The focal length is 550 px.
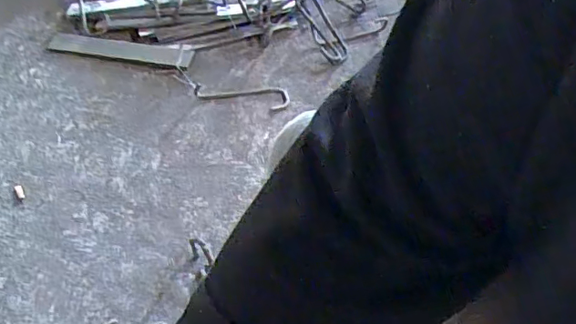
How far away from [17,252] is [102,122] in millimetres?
312

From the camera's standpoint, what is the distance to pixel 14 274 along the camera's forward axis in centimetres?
93.6

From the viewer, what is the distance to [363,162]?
0.302 meters

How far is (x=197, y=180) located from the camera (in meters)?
1.038

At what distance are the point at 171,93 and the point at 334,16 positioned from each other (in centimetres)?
41.9

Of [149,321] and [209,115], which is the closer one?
[149,321]

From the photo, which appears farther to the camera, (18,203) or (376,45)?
(376,45)

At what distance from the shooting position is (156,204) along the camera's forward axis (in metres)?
1.013

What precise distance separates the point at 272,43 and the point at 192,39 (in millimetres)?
181

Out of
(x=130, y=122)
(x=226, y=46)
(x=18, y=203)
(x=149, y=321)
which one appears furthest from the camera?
(x=226, y=46)

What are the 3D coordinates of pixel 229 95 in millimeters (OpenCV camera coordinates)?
(-128, -146, 1192)

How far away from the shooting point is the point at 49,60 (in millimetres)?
1263

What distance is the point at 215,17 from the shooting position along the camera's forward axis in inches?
49.49

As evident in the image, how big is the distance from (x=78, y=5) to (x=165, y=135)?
0.481 meters

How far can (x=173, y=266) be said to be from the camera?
0.940 metres

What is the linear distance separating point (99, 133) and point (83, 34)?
1.085 feet

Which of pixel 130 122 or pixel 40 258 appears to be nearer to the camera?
pixel 40 258

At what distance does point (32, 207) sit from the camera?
102.0 centimetres

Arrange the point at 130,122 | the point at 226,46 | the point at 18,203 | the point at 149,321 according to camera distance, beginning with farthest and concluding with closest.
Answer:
the point at 226,46, the point at 130,122, the point at 18,203, the point at 149,321

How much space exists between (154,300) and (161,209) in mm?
176

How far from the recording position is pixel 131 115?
44.98 inches

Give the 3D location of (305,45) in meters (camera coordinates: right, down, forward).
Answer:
(0.041, -0.269, 1.255)

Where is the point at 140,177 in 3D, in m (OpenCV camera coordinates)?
(-0.281, 0.030, 1.050)
